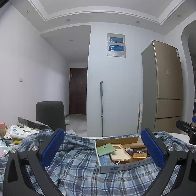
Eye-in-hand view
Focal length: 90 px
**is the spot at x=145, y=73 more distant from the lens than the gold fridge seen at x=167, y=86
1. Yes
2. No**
1. Yes

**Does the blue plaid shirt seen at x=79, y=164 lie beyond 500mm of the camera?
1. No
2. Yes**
1. No

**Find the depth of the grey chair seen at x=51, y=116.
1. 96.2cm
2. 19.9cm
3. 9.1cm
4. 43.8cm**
1. 96.2cm

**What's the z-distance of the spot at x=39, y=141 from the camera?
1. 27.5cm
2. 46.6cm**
1. 27.5cm

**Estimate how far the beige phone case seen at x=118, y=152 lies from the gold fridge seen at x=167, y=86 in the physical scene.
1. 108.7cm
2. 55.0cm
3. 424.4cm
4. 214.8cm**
1. 108.7cm

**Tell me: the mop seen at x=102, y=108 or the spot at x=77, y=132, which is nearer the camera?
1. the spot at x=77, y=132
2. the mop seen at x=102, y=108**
2. the mop seen at x=102, y=108

